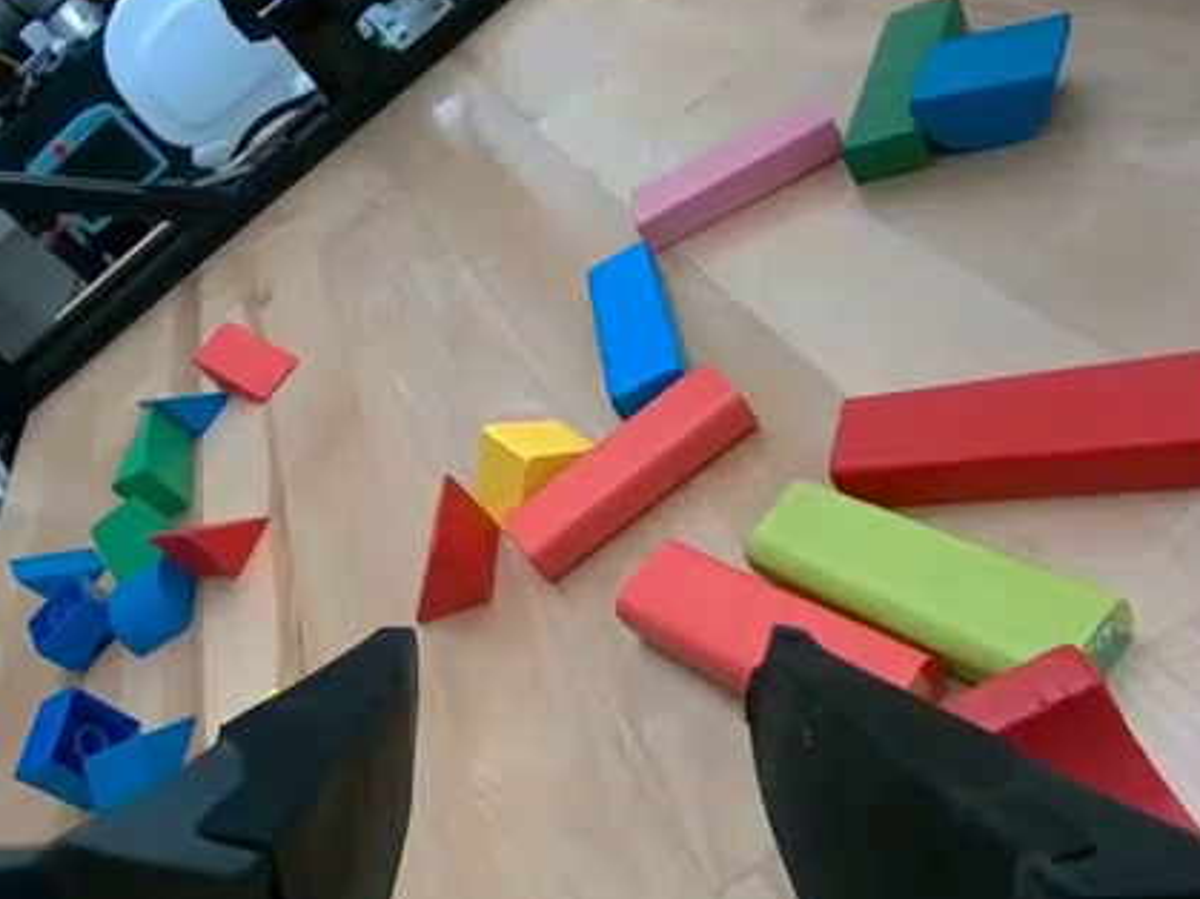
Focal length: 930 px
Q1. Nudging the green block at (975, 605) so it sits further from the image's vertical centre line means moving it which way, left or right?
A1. right

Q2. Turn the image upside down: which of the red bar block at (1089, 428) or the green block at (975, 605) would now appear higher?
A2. the green block

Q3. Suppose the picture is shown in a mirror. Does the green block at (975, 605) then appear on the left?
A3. yes

